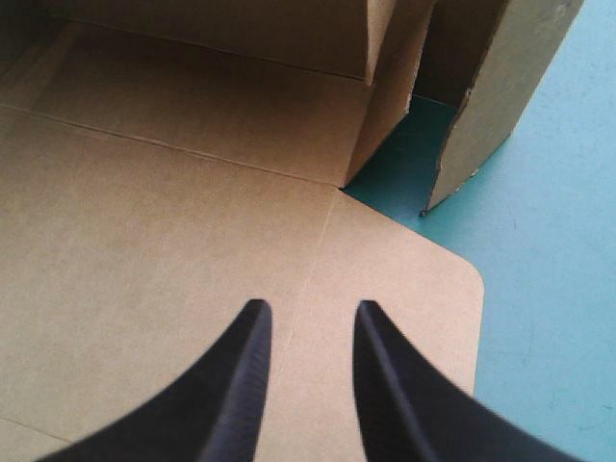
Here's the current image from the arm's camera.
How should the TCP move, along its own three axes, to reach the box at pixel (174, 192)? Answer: 0.087 m to the left, 0.026 m down, 0.188 m forward.
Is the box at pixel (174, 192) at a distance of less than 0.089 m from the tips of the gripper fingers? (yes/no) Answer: No.
